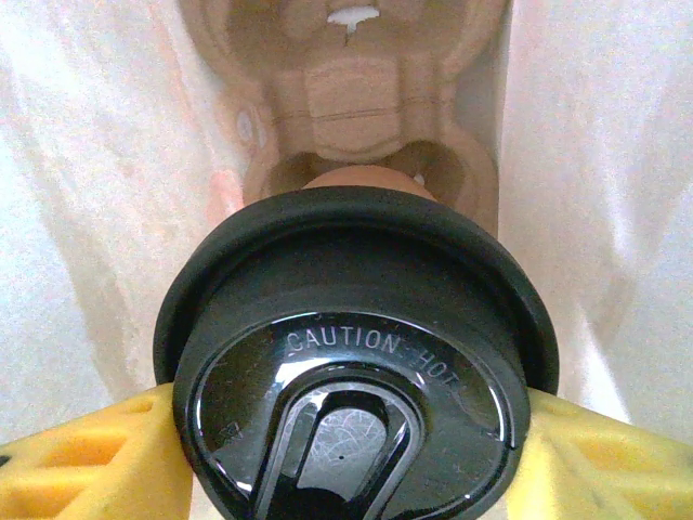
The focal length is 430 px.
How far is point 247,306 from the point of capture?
70 millimetres

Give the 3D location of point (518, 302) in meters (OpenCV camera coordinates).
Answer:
(0.034, 0.008, 0.083)

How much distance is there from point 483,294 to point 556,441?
0.03 m

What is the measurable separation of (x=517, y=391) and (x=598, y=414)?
0.02 m

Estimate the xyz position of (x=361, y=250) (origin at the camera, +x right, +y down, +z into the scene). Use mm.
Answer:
(3, -2, 75)

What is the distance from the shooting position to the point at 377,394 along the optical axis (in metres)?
0.07

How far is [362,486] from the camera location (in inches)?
3.21

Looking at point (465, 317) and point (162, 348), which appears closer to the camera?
point (465, 317)

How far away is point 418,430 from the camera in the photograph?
0.07m

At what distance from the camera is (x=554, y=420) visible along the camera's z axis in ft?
0.25

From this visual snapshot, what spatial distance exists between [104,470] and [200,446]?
0.02m

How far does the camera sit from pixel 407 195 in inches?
3.16

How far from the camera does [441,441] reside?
79mm

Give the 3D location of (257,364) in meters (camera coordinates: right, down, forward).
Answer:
(-0.015, 0.018, 0.073)

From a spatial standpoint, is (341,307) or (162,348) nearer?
(341,307)

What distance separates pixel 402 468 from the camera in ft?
0.26

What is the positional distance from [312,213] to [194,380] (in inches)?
1.41

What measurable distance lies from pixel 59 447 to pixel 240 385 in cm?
3.1

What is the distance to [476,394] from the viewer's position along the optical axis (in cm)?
7.4

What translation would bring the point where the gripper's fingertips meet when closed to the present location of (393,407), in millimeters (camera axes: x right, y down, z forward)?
(7, -8, -20)

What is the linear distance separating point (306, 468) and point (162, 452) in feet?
0.09

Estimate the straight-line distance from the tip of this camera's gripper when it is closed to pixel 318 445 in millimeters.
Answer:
18

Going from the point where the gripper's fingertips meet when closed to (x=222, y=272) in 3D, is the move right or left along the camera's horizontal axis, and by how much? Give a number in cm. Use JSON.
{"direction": "left", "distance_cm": 2.5}
